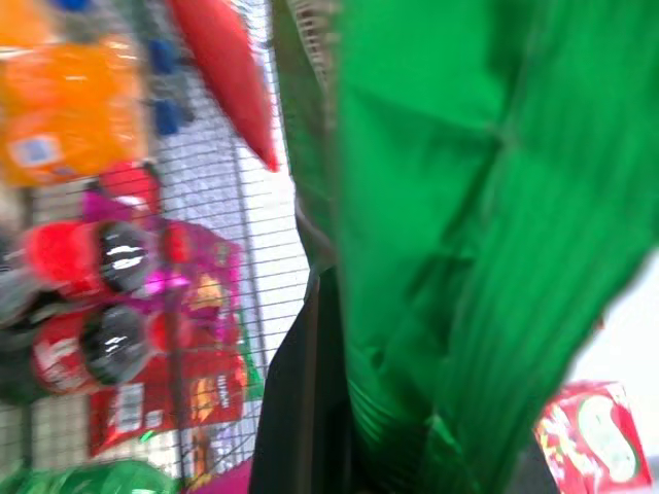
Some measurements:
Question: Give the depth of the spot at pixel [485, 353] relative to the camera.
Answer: 6.5 centimeters

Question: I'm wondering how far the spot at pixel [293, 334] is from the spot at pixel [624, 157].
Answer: 5.6 centimeters

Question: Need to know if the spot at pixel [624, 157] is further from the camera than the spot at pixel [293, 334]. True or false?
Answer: False

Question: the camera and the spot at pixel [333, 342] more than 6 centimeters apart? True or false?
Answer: True

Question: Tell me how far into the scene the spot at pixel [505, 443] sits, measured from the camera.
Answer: 6.1 centimeters

